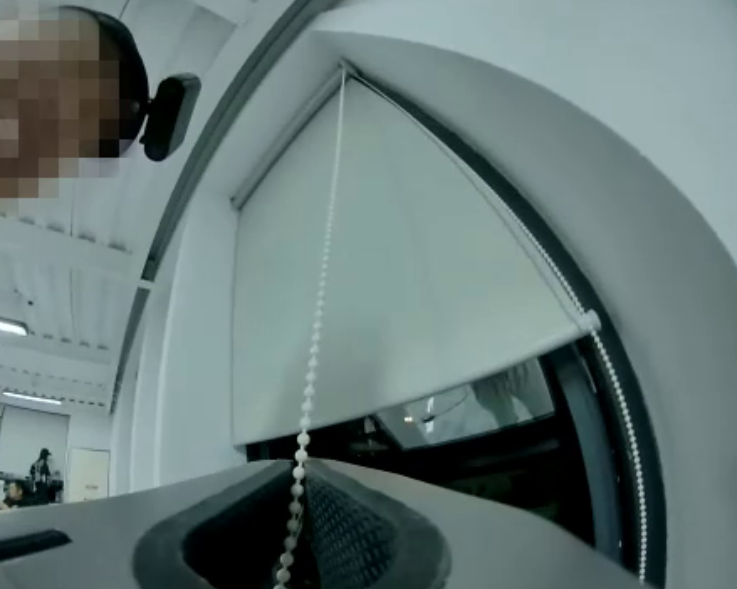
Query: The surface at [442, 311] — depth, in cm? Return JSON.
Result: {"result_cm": 41.0}
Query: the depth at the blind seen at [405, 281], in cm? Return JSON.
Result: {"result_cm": 46.6}
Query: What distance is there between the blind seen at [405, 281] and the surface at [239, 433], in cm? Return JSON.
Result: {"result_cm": 57.8}
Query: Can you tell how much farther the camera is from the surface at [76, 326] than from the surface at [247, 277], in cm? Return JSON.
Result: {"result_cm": 72.2}
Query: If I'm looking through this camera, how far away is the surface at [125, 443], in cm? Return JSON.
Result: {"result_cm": 159.6}
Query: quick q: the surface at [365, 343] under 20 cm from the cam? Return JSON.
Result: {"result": false}
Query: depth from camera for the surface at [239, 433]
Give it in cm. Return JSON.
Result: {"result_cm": 56.1}
